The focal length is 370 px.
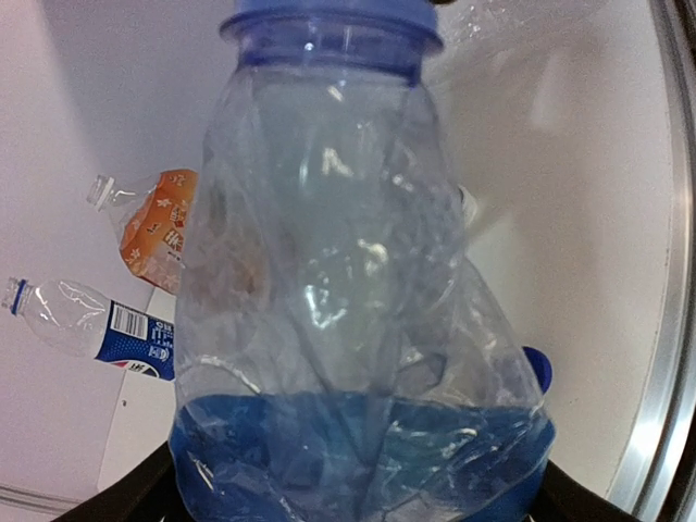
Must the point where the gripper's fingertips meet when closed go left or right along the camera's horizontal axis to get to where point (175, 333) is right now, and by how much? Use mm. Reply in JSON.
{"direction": "left", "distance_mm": 150}

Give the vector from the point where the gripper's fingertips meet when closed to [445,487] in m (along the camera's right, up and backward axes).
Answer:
(0.019, 0.008, 0.033)

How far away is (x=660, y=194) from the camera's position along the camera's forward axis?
0.504 feet

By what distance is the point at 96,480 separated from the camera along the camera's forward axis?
542 mm

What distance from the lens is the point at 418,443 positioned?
0.067 m

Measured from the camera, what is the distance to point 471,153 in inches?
10.18

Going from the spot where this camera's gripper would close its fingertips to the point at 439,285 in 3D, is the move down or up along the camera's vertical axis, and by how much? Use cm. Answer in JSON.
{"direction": "up", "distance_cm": 3.2}

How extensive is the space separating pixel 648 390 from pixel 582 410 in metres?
0.036

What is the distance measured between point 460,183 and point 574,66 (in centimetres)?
13.4

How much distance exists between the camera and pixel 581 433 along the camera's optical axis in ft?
0.467

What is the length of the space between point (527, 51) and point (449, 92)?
81 mm

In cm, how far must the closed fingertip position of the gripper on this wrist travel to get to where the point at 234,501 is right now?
4.1

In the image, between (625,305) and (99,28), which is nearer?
(625,305)

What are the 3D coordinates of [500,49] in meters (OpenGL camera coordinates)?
(0.138, 0.183, -0.276)

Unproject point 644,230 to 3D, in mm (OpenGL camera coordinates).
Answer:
(162, 14, -156)

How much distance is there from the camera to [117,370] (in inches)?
22.97

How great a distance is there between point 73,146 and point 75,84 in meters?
0.111

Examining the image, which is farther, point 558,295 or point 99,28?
point 99,28

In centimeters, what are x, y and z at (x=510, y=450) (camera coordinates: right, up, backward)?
(3.3, -3.9, -6.1)

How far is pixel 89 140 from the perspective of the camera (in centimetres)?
50.9

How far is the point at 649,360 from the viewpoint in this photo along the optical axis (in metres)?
0.133

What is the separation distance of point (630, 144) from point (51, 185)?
73.0cm

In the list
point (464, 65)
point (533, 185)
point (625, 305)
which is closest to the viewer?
point (625, 305)

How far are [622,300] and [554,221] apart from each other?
6.4cm

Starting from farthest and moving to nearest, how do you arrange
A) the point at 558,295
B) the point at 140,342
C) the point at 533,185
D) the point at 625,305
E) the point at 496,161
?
the point at 140,342
the point at 496,161
the point at 533,185
the point at 558,295
the point at 625,305

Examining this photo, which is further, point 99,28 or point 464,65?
point 99,28

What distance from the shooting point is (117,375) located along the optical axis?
1.912 feet
